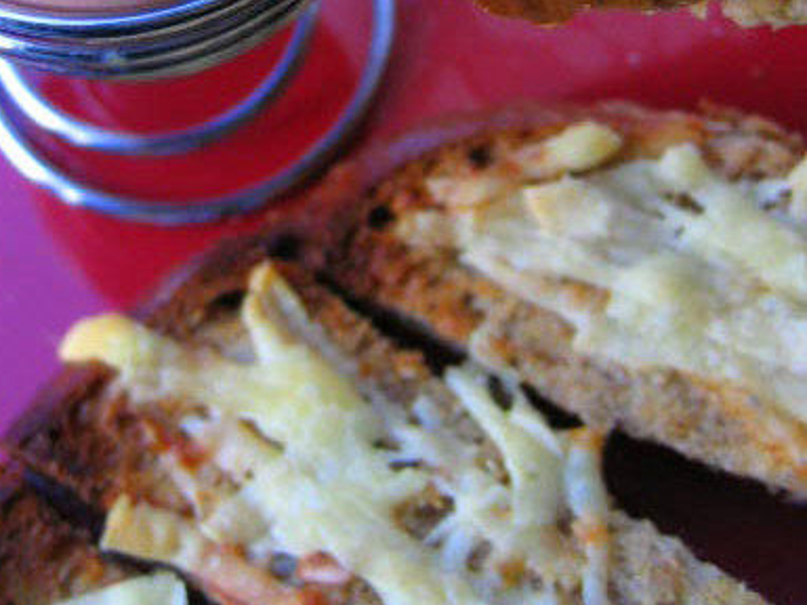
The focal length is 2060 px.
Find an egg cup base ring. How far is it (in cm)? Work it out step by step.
Location: (238, 202)
Opposite edges: (11, 160), (385, 68)
Size in the image = √((385 - 11)² + (160 - 68)²) = 385 px
Physical size ≈ 4.0 cm
Distance = focal length × physical size / size in the image = 2060 × 4.0 / 385 = 21.4 cm
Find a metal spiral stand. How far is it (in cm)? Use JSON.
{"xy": [131, 47], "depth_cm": 17.5}
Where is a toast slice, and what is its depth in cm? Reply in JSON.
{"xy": [341, 467], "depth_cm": 17.9}
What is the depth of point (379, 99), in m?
0.217
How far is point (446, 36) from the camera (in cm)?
21.8
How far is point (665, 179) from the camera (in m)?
0.192
